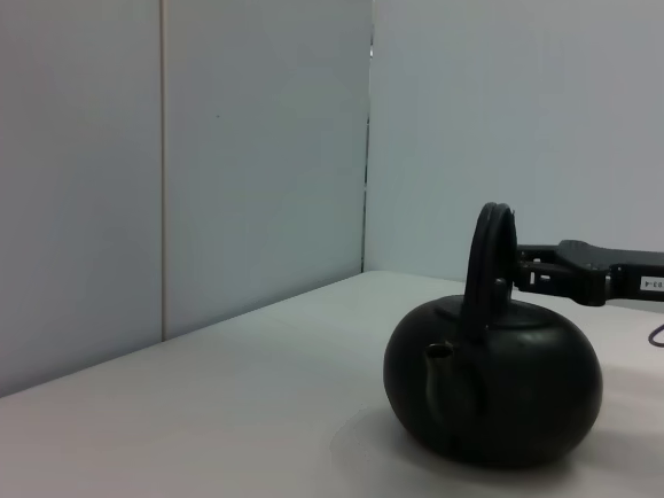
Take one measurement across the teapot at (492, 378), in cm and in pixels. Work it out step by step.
Real size: about 17.0 cm
Opposite edges: (447, 457), (571, 241)
Apparent size = sqrt((571 - 447)^2 + (457 - 241)^2) = 249 px
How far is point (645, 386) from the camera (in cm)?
56.6
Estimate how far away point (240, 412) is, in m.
0.501
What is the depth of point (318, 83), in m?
0.834
